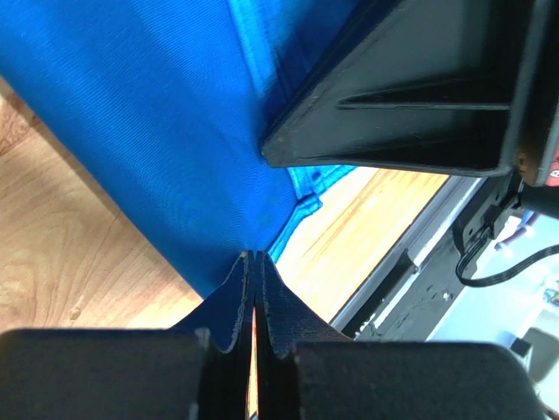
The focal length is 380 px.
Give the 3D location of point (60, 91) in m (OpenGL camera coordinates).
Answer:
(-0.059, 0.032, -0.098)

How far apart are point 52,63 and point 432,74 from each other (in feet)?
0.348

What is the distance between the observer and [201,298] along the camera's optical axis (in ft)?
0.521

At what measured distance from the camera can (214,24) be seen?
0.392 feet

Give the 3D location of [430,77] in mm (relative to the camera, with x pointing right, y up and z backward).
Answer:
(45, 39, -115)

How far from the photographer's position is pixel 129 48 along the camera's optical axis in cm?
10.6

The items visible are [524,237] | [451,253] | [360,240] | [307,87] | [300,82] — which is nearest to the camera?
[307,87]

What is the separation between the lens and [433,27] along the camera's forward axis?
0.106 meters

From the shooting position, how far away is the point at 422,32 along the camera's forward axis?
0.350 ft

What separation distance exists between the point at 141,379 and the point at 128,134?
0.099 meters

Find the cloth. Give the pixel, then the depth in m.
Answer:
[167, 132], 0.122 m

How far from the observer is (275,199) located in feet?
0.535

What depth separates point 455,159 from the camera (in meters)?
0.124

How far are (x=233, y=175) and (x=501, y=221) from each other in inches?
12.13

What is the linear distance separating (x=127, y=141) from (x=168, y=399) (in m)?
0.101

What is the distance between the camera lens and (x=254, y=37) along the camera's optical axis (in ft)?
0.423

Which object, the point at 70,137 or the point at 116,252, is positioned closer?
the point at 70,137

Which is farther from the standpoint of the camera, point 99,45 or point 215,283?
point 215,283
